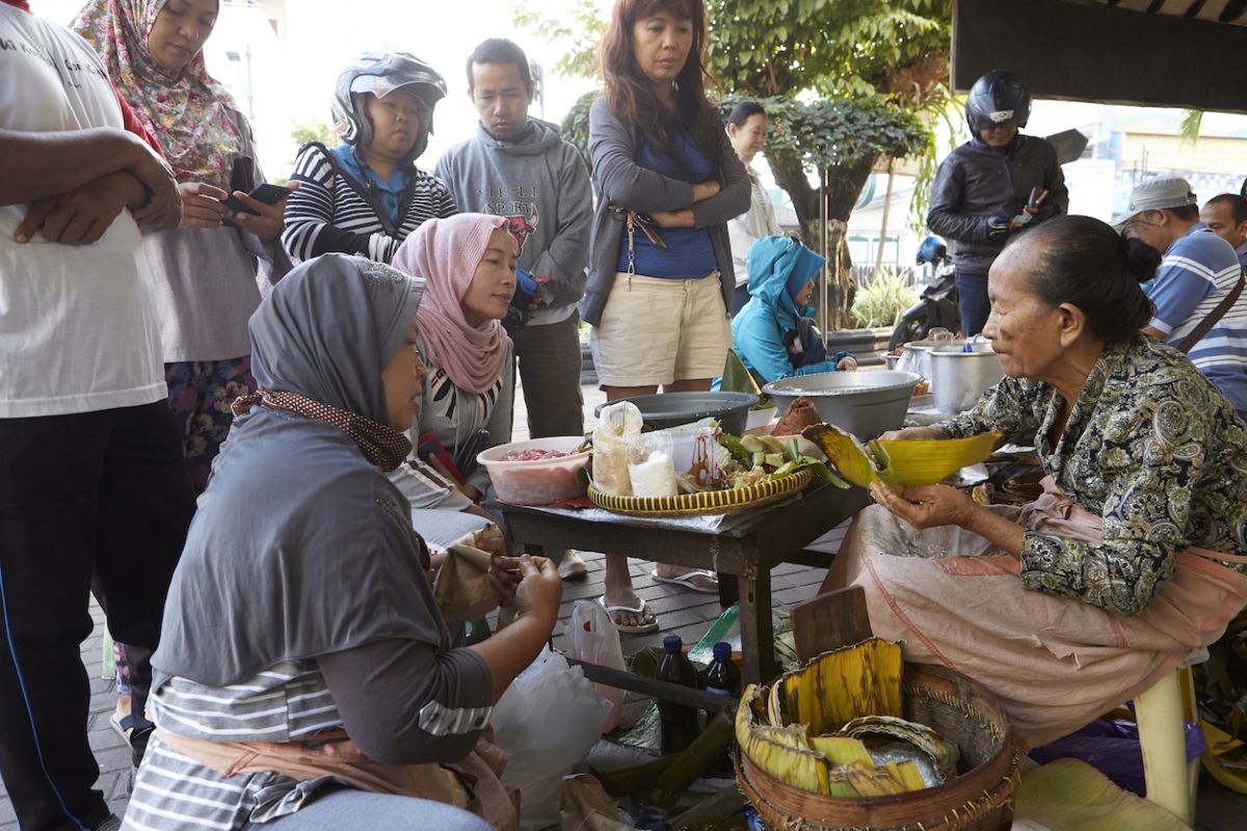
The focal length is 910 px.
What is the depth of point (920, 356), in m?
3.594
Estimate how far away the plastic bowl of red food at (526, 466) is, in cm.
217.4
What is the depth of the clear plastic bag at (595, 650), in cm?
247.5
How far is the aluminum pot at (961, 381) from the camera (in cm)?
312.7
